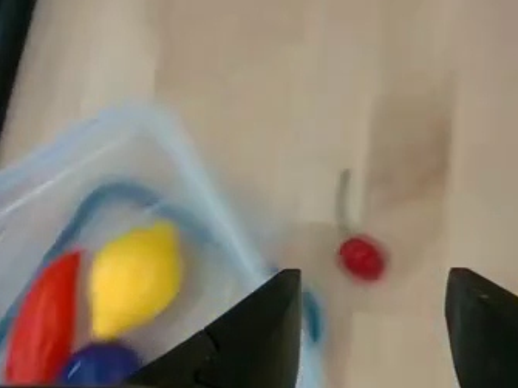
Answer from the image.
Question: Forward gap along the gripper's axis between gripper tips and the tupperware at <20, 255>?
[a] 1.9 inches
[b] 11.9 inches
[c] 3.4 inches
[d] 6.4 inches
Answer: d

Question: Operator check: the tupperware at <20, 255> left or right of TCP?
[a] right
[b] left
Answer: b

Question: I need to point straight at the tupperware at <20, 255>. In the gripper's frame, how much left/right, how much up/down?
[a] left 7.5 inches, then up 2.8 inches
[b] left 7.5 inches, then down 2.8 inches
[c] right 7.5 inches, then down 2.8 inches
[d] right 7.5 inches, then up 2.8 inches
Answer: b

